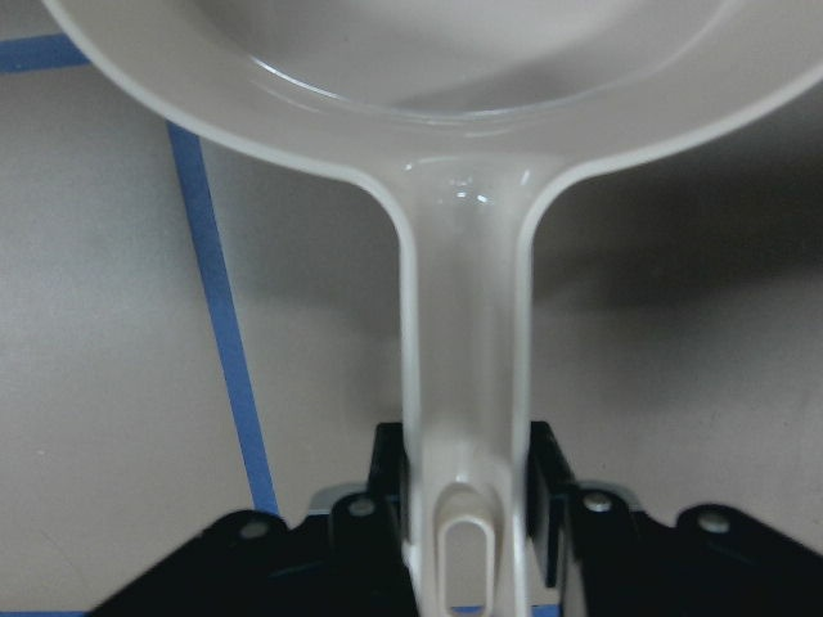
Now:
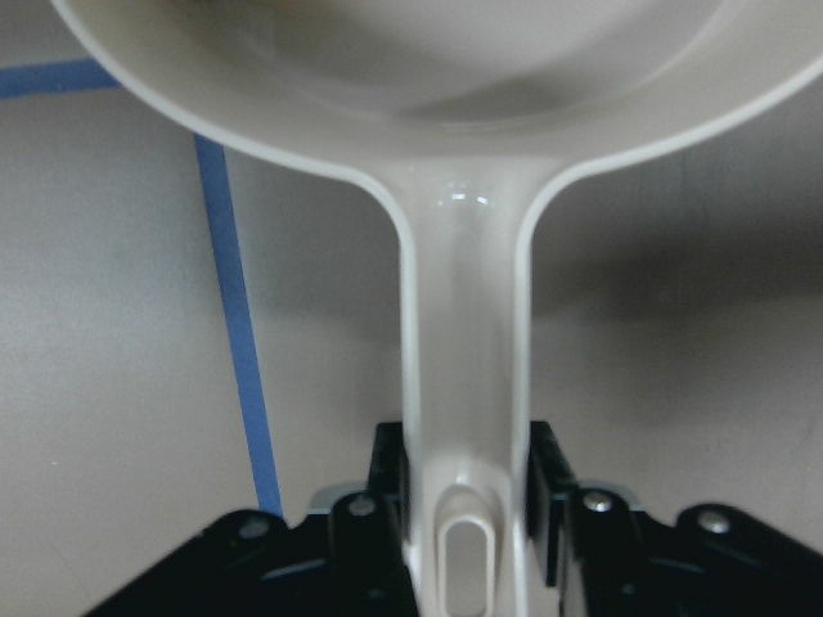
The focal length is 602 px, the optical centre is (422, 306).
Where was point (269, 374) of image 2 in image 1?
[255, 359]
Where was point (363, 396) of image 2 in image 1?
[352, 379]
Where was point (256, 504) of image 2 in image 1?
[248, 488]
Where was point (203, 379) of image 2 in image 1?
[188, 366]
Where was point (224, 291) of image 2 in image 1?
[205, 275]
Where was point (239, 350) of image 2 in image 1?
[223, 335]
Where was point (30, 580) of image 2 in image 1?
[24, 567]
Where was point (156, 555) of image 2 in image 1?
[149, 540]
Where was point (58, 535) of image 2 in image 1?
[49, 523]
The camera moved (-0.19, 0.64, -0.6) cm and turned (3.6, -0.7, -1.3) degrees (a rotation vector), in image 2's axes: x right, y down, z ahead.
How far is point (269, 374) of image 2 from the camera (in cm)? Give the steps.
Match in image 1: (255, 359)
Lens distortion: small
With the camera's turn undone = (255, 359) rotated by (-3.6, 0.7, 1.3) degrees = (260, 393)
Parallax in y = 393 - 374 = 19 px
Pixels from centre = 393 - 306 = 87 px
Depth = (focal length · move down - pixels from centre · move ahead) / parallax = (602 · 0.64 - 87 · (-0.6)) / 19 = (385.28 - (-52.2)) / 19 = 437.48 / 19 = 23.0 cm
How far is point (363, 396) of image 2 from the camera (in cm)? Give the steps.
Match in image 1: (352, 379)
Lens distortion: small
With the camera's turn undone = (352, 379) rotated by (-3.6, 0.7, 1.3) degrees = (357, 416)
Parallax in y = 416 - 396 = 20 px
Pixels from centre = 416 - 306 = 110 px
Depth = (focal length · move down - pixels from centre · move ahead) / parallax = (602 · 0.64 - 110 · (-0.6)) / 20 = (385.28 - (-66)) / 20 = 451.28 / 20 = 22.6 cm
